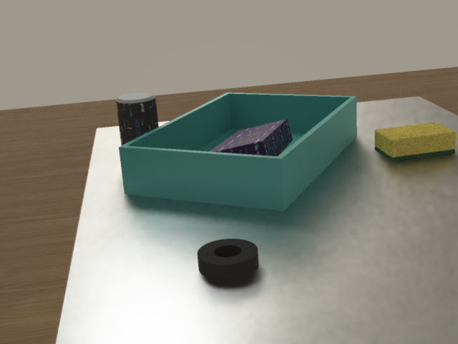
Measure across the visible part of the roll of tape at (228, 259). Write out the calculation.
Real size ≈ 6.7 cm
Endpoints: (197, 259), (257, 259)
Apparent size = 257 - 197 = 60 px
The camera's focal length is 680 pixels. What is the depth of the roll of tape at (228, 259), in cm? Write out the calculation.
Depth = focal length × real size / apparent size = 680 × 6.7 / 60 = 75.9 cm
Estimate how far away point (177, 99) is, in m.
5.54
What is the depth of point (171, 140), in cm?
114.5
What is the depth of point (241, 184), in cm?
95.1
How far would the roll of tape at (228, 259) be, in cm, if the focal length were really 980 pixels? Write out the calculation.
Depth = focal length × real size / apparent size = 980 × 6.7 / 60 = 109.4 cm
